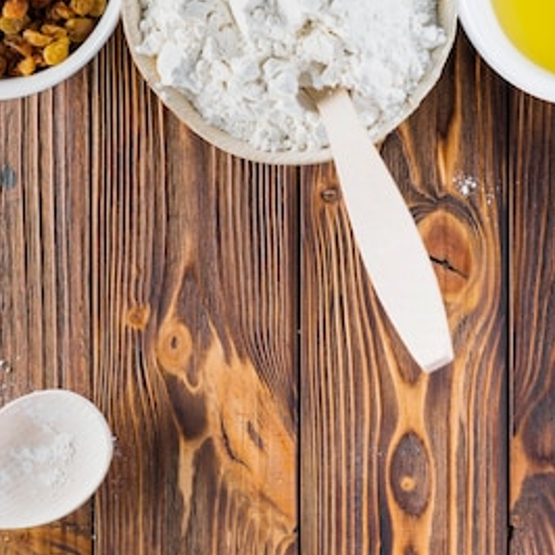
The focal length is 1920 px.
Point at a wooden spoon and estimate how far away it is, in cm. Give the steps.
Pixel: (387, 234)
Opposite edges: (328, 90), (439, 368)
Span in the image = sqrt((439 - 328)^2 + (368 - 90)^2) = 299 px
Actual span: about 11.0 cm
Distance = focal length * actual span / span in the image = 1920 * 11.0 / 299 = 70.6 cm
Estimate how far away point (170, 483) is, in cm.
79.1
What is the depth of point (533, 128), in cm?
78.5
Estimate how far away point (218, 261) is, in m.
0.788
